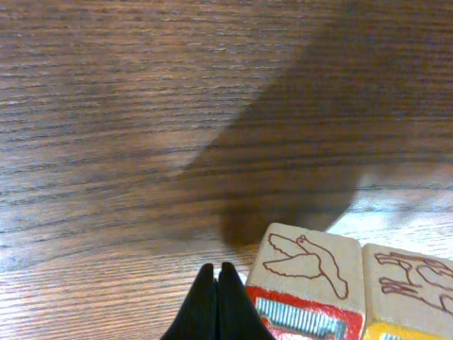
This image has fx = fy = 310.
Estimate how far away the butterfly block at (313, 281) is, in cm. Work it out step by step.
True span ≈ 3.2 cm
Endpoints: (247, 280), (362, 282)
Span in the image = √((362 − 247)² + (282 − 280)²) = 115 px
Distance = focal length × true span / span in the image = 310 × 3.2 / 115 = 8.6 cm
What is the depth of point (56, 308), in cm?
9.9
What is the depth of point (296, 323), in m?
0.08
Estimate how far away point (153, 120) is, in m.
0.08
